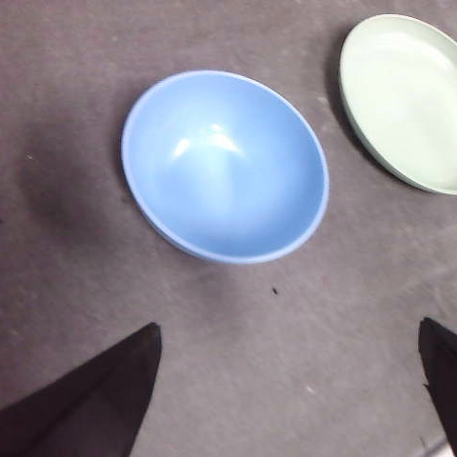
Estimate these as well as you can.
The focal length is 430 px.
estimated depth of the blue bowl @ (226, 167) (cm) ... 33
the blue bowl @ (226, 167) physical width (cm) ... 14
